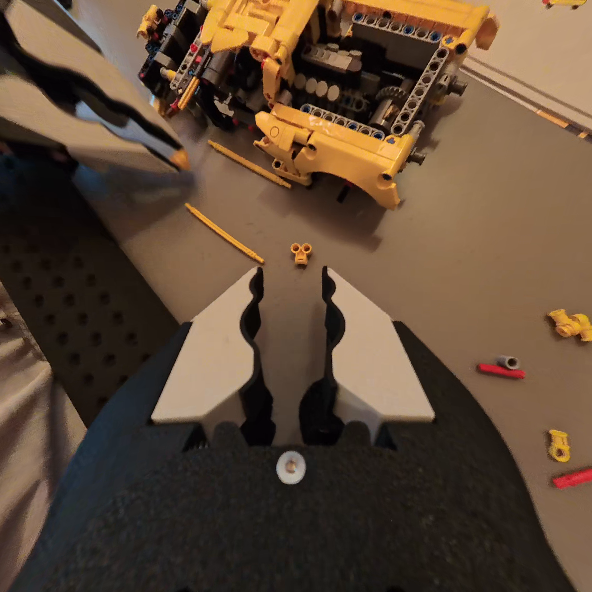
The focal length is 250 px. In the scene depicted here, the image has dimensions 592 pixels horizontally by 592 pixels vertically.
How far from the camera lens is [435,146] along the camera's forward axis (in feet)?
0.581

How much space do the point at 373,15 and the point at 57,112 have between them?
0.657ft

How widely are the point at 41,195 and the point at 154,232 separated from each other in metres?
0.111

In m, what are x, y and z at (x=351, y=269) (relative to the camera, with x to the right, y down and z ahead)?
(0.040, -0.019, 0.181)

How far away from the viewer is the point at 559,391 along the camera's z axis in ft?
0.484

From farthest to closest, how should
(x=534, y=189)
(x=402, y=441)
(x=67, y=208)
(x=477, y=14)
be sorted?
(x=67, y=208) → (x=534, y=189) → (x=477, y=14) → (x=402, y=441)

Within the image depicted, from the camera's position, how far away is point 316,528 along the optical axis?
42 mm

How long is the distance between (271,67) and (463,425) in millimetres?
180

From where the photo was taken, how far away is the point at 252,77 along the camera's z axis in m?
0.175

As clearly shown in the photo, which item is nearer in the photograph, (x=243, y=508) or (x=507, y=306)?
(x=243, y=508)

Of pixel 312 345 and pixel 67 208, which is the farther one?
pixel 67 208

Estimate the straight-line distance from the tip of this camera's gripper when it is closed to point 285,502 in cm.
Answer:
12.0

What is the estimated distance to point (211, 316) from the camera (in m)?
0.096

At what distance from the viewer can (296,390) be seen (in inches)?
7.05

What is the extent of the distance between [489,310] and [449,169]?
0.100 metres

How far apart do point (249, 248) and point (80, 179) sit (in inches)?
7.53

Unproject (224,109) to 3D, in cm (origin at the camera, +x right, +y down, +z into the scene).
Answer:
(-5.9, -15.3, 20.4)

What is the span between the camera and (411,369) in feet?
0.245

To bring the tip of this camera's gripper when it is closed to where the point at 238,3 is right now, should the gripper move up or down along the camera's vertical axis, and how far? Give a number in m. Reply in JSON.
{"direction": "up", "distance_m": 0.152}

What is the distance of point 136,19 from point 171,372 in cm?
36.5

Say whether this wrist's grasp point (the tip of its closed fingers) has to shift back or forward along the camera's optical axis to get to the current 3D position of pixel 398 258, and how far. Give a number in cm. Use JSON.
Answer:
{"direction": "forward", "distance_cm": 2.2}

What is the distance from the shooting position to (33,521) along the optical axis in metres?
0.162

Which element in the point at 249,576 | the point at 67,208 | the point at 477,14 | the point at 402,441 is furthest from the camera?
the point at 67,208

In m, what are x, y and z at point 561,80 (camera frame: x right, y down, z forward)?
(0.175, -0.143, 0.164)

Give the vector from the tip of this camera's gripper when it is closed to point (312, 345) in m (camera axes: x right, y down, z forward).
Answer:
(0.013, 0.051, 0.028)

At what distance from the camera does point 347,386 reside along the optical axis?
0.229 feet

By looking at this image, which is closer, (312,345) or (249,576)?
(249,576)
